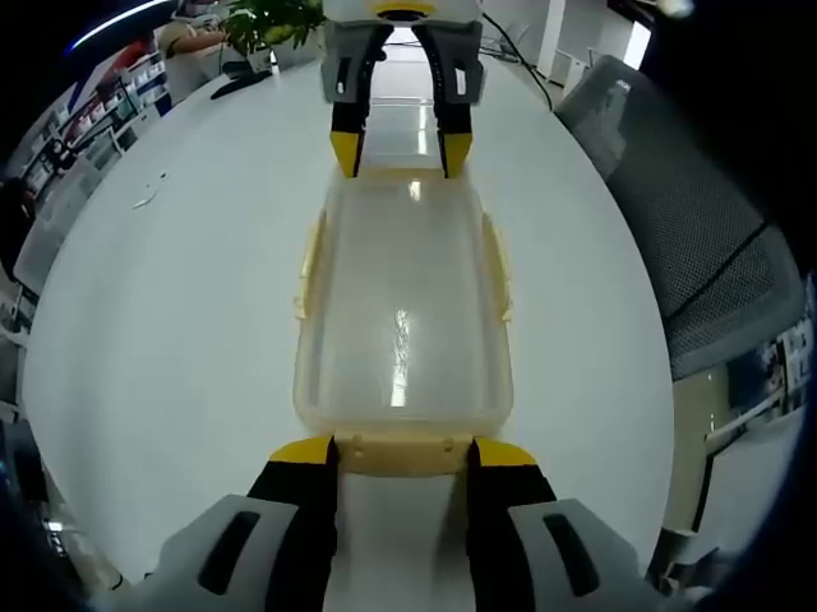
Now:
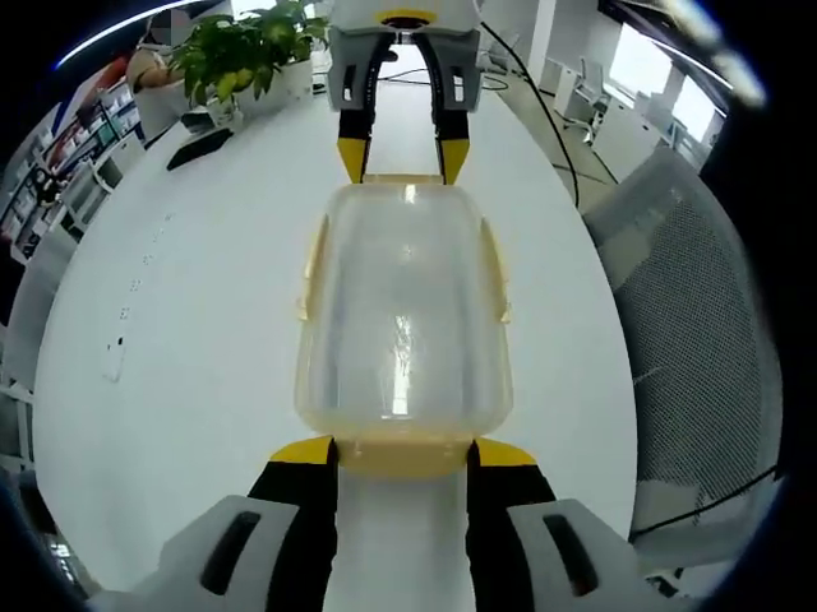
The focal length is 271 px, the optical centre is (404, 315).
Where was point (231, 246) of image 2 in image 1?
[280, 109]
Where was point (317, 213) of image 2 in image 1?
hidden
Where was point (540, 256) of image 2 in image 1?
[512, 114]
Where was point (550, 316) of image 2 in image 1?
[520, 135]
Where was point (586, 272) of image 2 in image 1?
[553, 129]
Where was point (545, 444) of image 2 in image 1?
[528, 186]
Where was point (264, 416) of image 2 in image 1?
[291, 162]
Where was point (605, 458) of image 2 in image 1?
[595, 222]
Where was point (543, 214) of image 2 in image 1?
[517, 102]
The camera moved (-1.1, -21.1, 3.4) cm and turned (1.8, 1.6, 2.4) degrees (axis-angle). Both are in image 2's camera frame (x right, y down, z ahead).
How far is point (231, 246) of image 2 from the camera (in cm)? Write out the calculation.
Match in image 1: (280, 109)
Lens distortion: too large to triangulate
Depth by eye: about 24.9 cm
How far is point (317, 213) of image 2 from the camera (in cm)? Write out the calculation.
Match in image 1: hidden, so can't triangulate
Depth by eye: about 26.6 cm
